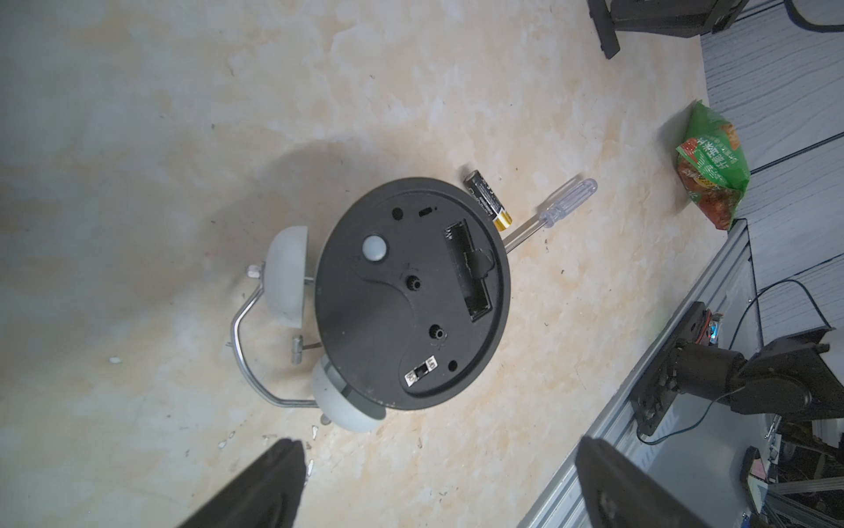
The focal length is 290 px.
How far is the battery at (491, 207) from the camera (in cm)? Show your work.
True span: about 5.0 cm
Edge pixels: (469, 174), (506, 228)
Span in pixels = sqrt((506 - 469)^2 + (228 - 174)^2) = 65 px
Depth = focal length * true span / span in pixels = 290 * 5.0 / 65 = 22.3 cm
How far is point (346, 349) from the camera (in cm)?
13.6
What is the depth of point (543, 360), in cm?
27.9
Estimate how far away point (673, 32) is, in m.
0.266
